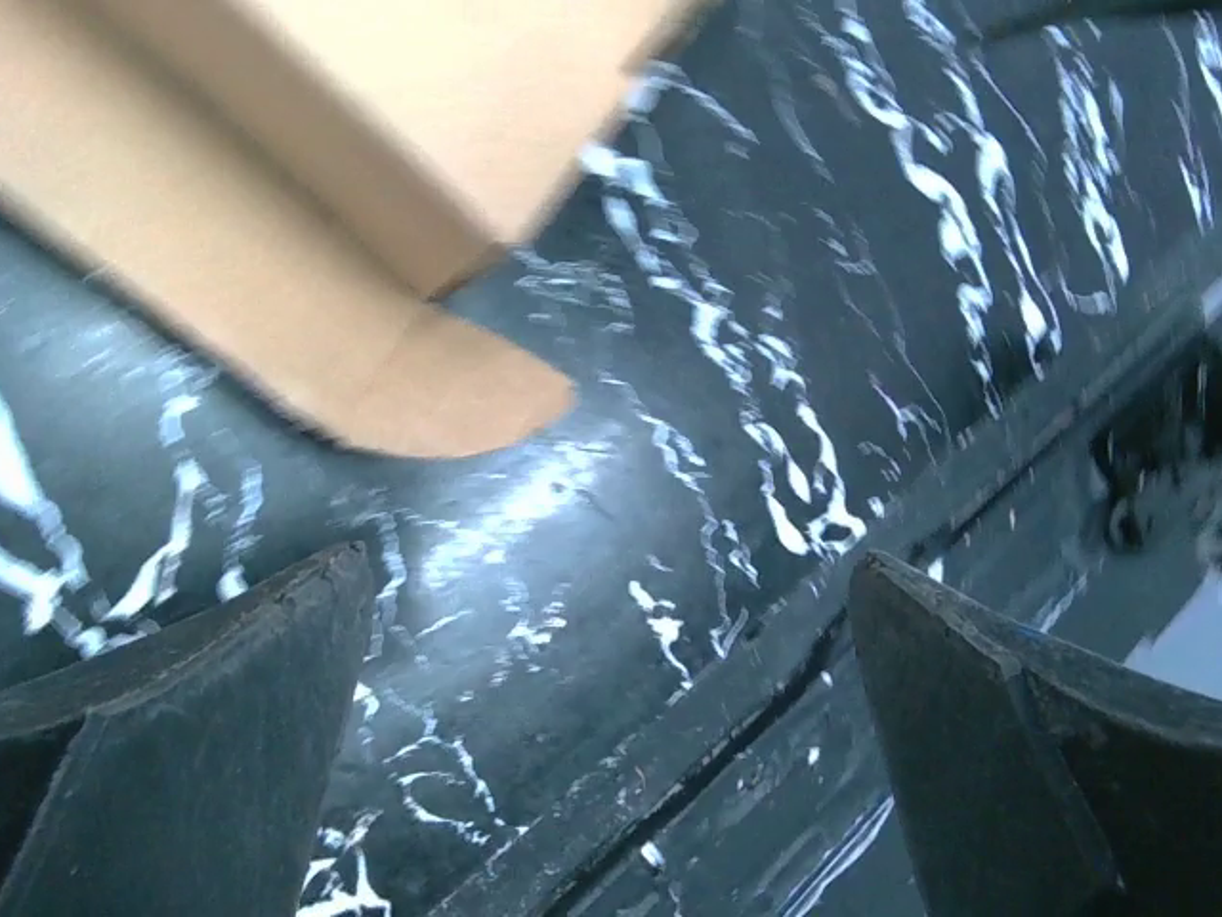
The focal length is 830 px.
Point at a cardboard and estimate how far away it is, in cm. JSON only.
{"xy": [25, 104], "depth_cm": 19.9}
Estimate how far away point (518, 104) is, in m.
0.20
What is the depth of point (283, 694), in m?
0.11
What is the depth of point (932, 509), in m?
0.36
